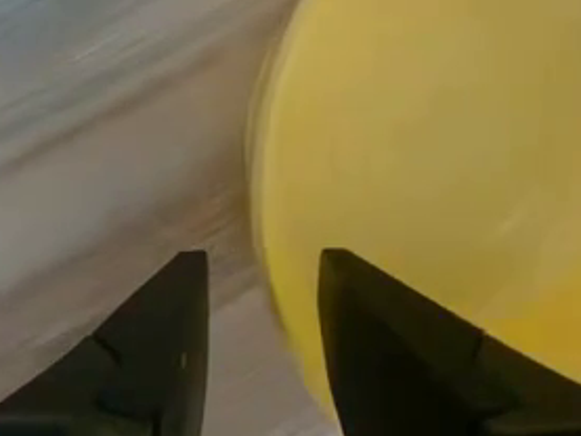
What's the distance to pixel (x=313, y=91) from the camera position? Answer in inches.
5.7 in.

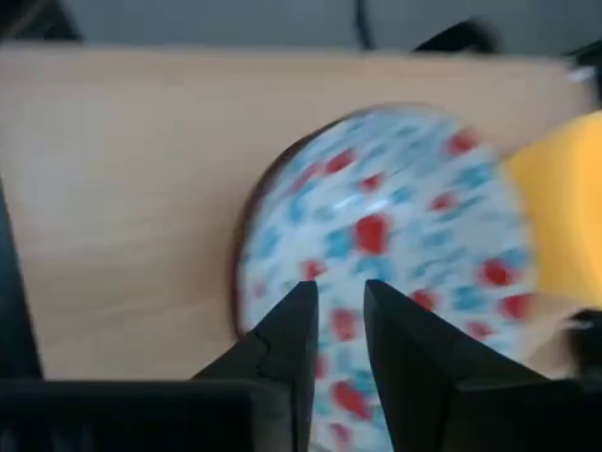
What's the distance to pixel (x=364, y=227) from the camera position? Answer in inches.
7.0 in.

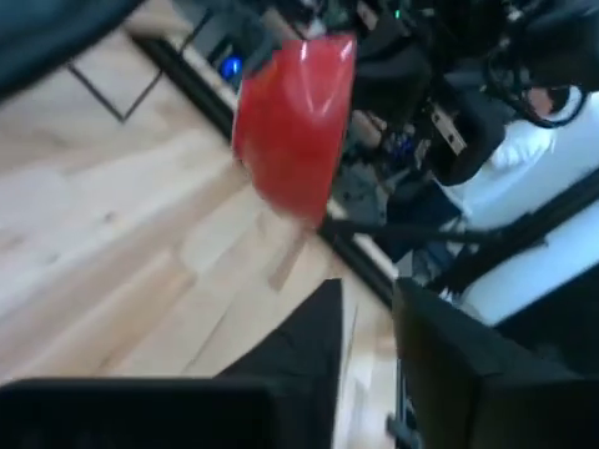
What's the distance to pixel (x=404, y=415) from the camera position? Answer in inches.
21.8 in.

